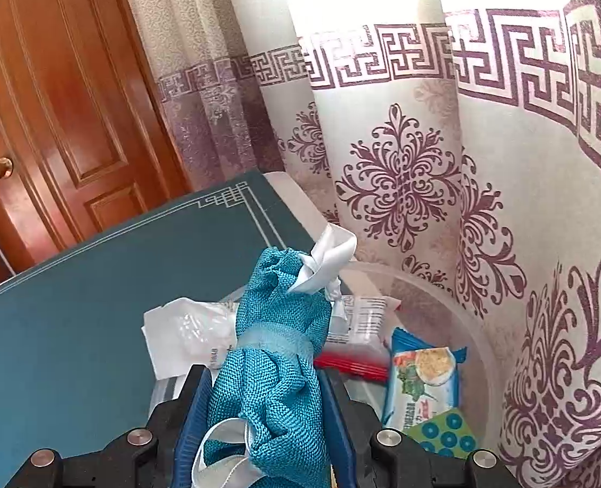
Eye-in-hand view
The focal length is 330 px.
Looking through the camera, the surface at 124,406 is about 9 inches away.
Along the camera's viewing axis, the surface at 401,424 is 6 inches out.
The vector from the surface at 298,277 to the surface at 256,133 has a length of 19 inches.
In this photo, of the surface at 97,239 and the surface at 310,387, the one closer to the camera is the surface at 310,387.
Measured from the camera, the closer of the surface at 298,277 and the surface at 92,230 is the surface at 298,277.
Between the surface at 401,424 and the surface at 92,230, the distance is 43 inches.
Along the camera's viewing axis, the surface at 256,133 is 22 inches out.
